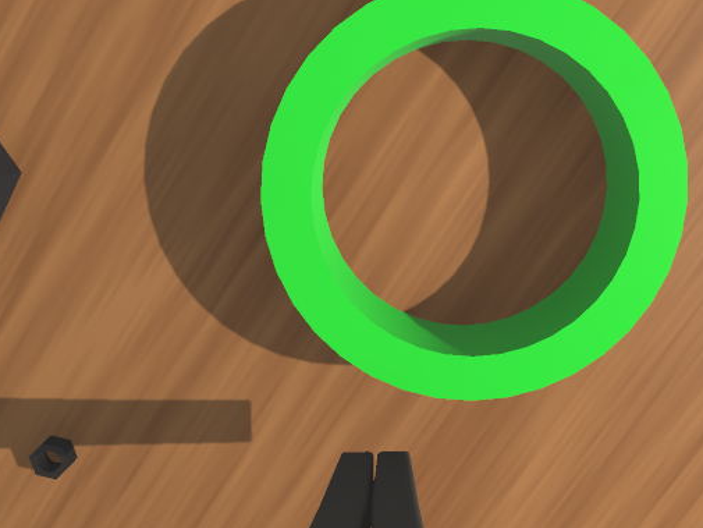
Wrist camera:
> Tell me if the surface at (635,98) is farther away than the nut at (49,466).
No
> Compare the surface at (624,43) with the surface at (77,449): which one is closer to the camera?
The surface at (624,43)
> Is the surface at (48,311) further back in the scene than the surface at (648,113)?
Yes
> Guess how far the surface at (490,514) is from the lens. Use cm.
Roughly 19 cm
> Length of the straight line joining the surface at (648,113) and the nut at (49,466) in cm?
Roughly 18 cm
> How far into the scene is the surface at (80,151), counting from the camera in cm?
Roughly 18 cm
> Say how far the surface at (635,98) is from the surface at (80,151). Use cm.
Roughly 14 cm
